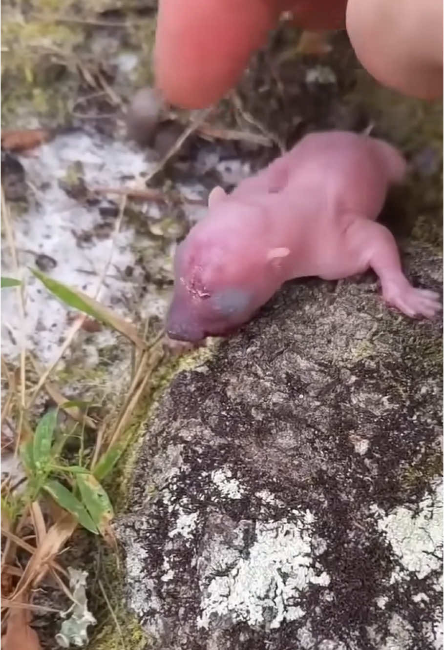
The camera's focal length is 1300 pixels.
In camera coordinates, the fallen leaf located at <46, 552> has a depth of 7 inches.
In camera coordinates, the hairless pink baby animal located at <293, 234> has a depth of 8 inches.
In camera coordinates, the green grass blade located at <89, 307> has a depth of 8 inches.
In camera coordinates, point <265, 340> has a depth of 7 inches.
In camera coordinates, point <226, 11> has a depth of 7 inches.
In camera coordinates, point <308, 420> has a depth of 7 inches.
